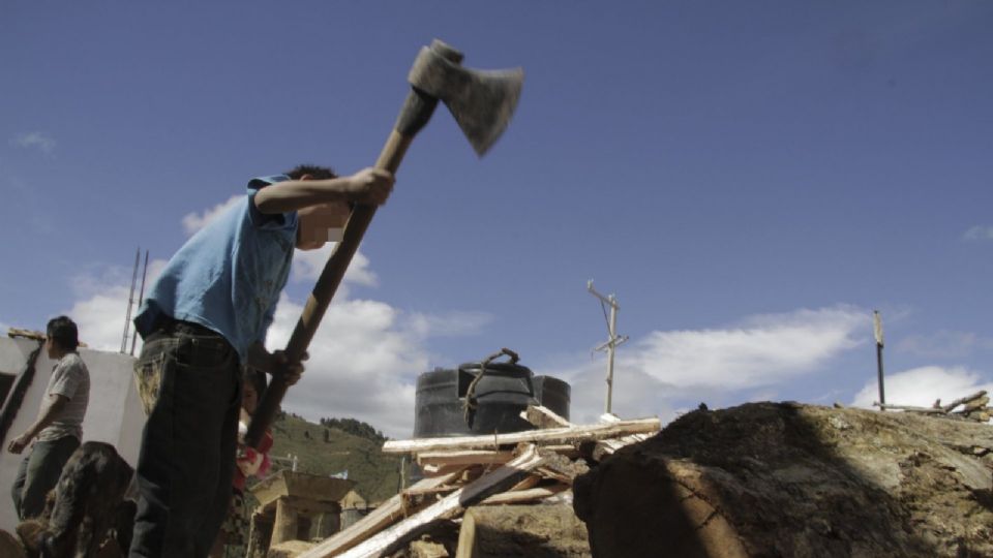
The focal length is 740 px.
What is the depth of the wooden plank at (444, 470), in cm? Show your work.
Endpoints: (422, 466), (467, 467)
Real span ≈ 36.8 cm
Span in pixels = √((467 − 422)² + (467 − 466)²) = 45 px
Distance from the camera = focal length × real span / span in pixels = 740 × 36.8 / 45 = 605.2 cm
